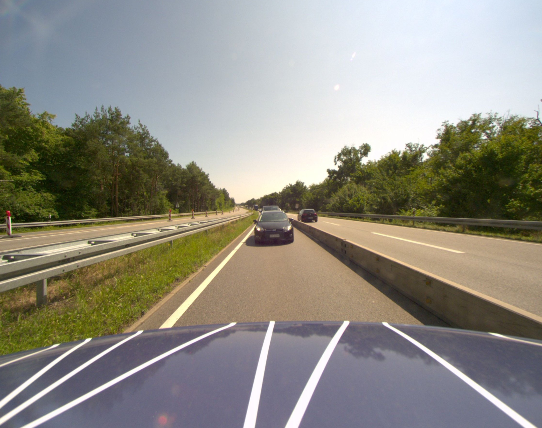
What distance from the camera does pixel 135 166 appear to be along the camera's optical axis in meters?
39.9

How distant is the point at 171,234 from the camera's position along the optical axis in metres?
6.91

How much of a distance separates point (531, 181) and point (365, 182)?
31.6 meters

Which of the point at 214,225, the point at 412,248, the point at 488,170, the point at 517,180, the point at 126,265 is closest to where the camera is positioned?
the point at 126,265

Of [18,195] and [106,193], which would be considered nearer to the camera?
[18,195]

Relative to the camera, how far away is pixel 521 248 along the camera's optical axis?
25.7ft

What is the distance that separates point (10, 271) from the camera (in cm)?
295

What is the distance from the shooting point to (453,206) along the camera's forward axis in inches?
608

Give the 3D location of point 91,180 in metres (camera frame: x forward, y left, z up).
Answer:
(27.17, 22.12, 4.10)

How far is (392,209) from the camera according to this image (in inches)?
974

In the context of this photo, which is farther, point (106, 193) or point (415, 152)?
point (415, 152)

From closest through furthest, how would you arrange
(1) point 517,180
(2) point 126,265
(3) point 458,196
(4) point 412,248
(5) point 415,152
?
(2) point 126,265, (4) point 412,248, (1) point 517,180, (3) point 458,196, (5) point 415,152

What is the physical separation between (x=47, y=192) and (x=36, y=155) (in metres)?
4.32

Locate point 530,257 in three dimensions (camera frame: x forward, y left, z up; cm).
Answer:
(663, -790, -131)

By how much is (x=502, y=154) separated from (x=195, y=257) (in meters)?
19.1

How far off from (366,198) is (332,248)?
1160 inches

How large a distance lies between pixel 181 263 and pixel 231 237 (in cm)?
552

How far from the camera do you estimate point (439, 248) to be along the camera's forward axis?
27.1ft

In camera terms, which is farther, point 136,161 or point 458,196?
point 136,161

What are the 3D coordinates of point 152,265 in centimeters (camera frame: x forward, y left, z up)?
(520, 278, -120)

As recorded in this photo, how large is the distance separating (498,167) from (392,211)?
1112 centimetres

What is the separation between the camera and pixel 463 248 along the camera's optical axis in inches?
317

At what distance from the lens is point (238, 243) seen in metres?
11.0
